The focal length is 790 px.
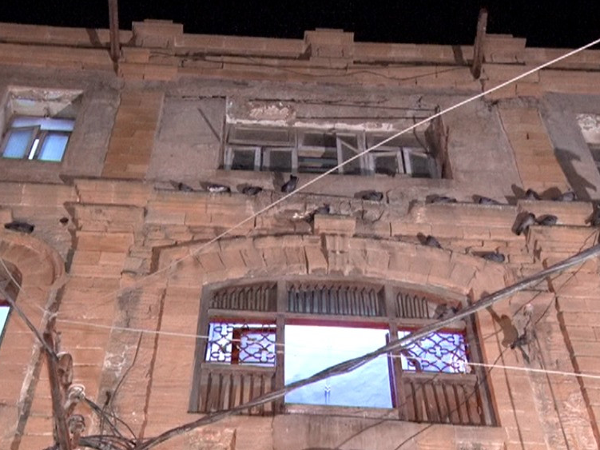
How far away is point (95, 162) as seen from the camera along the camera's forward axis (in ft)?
32.4

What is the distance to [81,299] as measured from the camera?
7848 mm

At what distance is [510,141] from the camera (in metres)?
10.5

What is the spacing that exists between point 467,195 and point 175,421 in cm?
472

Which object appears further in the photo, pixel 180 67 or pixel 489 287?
pixel 180 67

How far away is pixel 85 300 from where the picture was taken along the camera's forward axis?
7.84m

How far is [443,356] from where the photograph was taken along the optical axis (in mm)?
7821

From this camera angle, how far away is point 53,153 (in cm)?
1048

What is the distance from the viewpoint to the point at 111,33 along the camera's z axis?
1130 cm

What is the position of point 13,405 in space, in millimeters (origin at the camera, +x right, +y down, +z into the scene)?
(-2507, 1583, 6889)

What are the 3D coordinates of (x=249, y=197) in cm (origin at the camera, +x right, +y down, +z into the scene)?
(-59, -33, 923)

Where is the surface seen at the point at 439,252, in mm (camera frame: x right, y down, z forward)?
(1545, 300, 8681)

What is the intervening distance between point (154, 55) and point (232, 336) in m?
5.35

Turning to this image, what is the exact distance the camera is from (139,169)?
976 cm

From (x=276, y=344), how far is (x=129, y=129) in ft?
13.4

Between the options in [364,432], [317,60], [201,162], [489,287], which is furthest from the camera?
[317,60]

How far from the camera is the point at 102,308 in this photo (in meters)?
7.76

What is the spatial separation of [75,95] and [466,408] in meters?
7.03

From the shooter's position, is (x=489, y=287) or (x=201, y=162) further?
(x=201, y=162)

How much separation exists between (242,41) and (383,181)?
3.61 m

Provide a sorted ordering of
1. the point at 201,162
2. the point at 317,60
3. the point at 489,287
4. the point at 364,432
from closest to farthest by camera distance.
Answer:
1. the point at 364,432
2. the point at 489,287
3. the point at 201,162
4. the point at 317,60

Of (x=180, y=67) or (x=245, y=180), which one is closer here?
(x=245, y=180)

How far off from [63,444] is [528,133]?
7.31 meters
